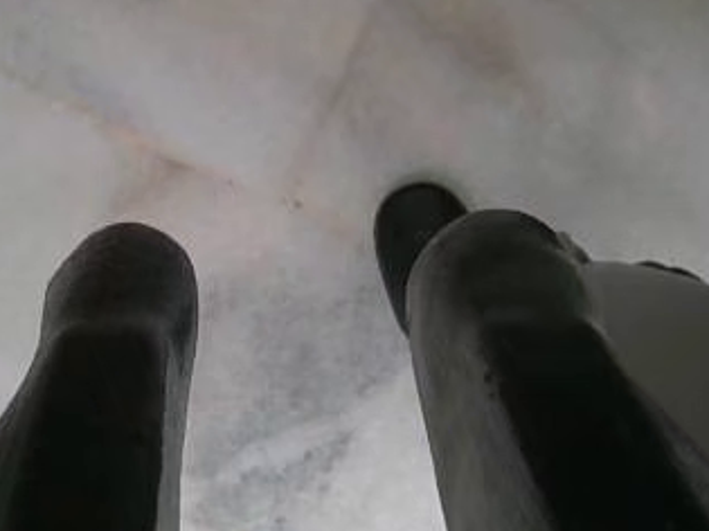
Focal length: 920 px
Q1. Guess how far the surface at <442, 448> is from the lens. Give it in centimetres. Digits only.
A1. 9.5

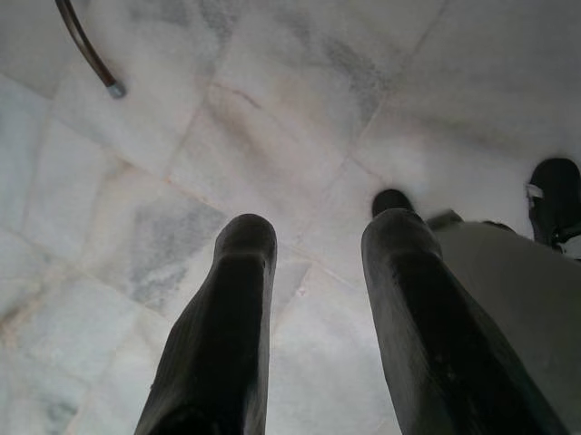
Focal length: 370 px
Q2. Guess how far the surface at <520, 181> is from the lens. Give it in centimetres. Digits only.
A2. 53.2

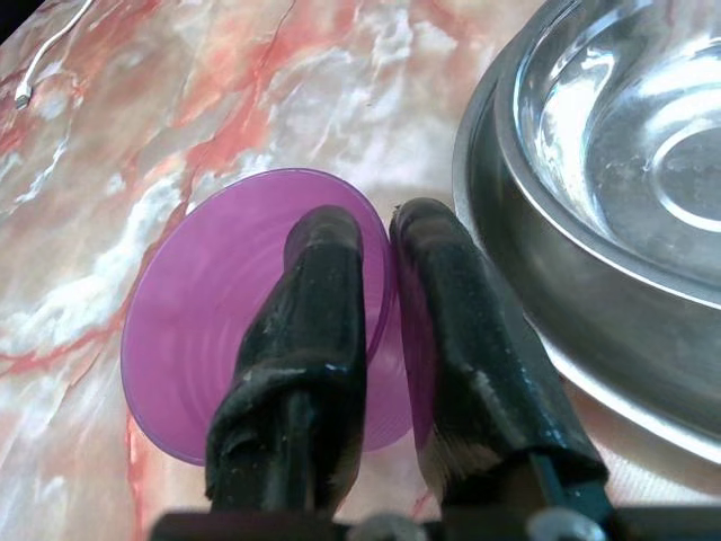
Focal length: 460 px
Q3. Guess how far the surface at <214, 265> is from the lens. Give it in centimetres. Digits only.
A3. 15.6

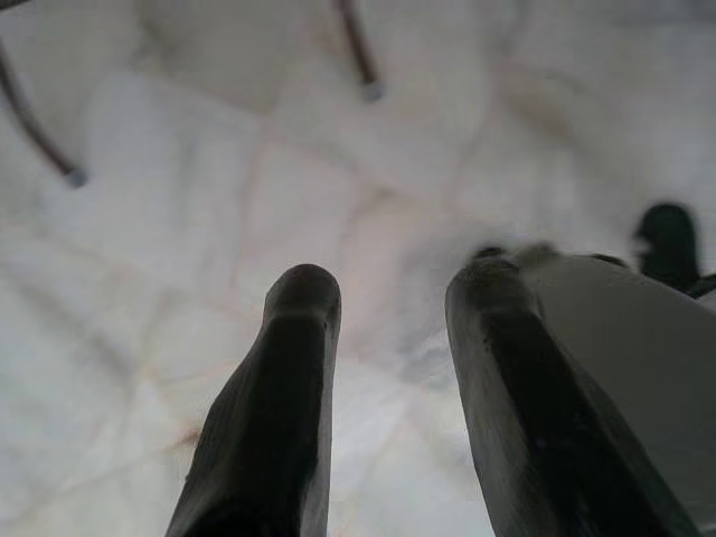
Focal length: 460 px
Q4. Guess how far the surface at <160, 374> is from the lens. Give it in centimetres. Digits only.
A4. 62.7

